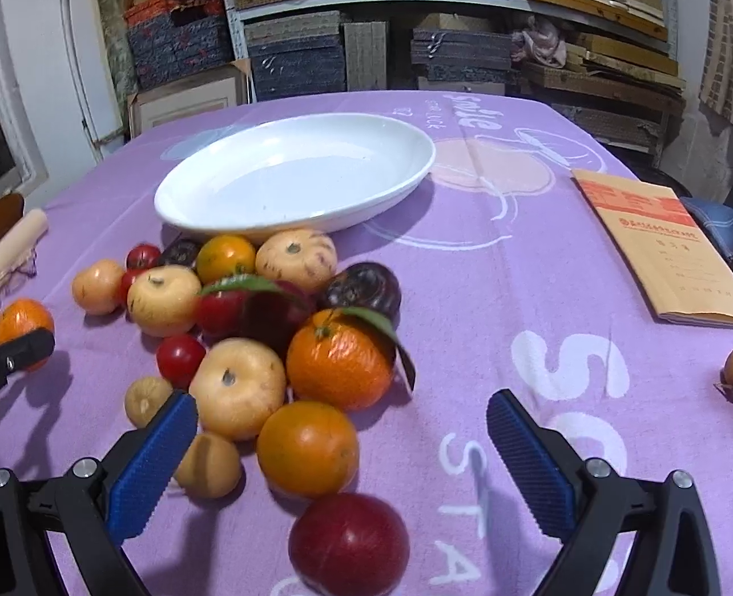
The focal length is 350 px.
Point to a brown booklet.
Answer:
(667, 251)

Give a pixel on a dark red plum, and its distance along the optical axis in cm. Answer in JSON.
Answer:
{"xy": [350, 546], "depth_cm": 8.1}

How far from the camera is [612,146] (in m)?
1.110

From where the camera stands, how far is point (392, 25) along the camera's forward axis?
1115mm

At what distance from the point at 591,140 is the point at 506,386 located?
495mm

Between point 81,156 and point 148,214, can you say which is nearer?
point 148,214

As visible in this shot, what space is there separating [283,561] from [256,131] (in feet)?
1.356

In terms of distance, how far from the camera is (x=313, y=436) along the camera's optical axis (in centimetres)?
11.0

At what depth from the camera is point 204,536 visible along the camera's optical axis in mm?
109

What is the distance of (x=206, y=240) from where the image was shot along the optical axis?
221 millimetres

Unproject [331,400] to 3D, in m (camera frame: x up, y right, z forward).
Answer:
(-0.041, -0.014, 0.134)

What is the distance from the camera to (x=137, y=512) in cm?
5.8

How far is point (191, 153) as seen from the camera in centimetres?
45.4

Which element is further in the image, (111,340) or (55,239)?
(55,239)

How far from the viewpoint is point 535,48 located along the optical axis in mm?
1049

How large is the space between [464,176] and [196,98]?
4.522ft

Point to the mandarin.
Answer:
(23, 320)

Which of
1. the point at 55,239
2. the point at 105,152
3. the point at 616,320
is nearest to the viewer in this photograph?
the point at 616,320

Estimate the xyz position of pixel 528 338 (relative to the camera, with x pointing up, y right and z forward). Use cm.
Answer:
(-2.2, 8.9, 17.7)

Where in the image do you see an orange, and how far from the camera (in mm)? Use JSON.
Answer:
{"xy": [308, 448], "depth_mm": 107}

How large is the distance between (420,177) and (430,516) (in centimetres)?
21.1
